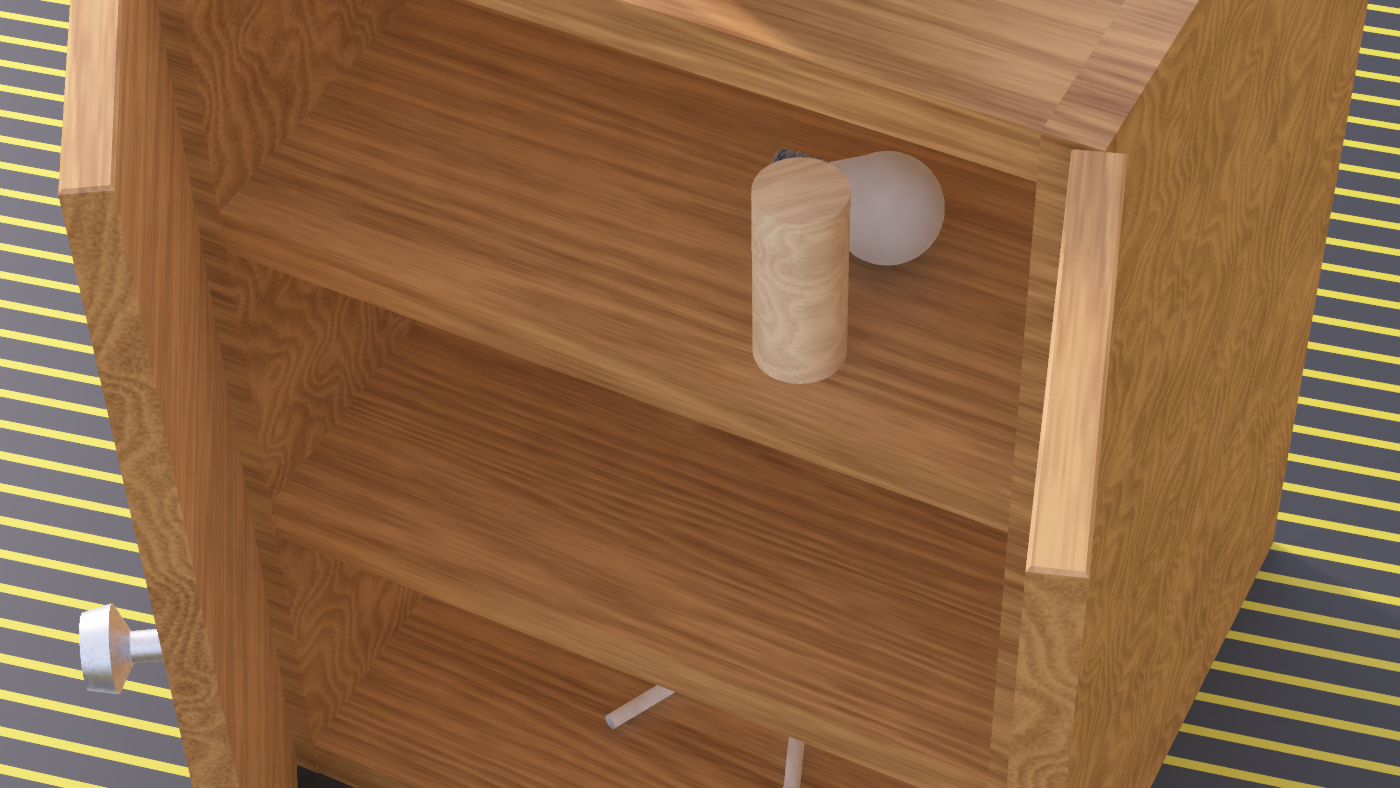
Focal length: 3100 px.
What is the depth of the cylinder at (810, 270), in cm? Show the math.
Physical span: about 2.7 cm
Opposite edges: (752, 270), (848, 270)
Apparent span = 848 - 752 = 96 px
Depth = focal length * physical span / apparent span = 3100 * 2.7 / 96 = 87.2 cm
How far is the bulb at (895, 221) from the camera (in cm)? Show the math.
Physical span: about 3.3 cm
Opposite edges: (879, 152), (905, 261)
Apparent span = sqrt((905 - 879)^2 + (261 - 152)^2) = 112 px
Depth = focal length * physical span / apparent span = 3100 * 3.3 / 112 = 91.3 cm
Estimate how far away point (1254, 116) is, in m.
0.932
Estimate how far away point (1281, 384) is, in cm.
113.8
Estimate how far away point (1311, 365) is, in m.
1.314
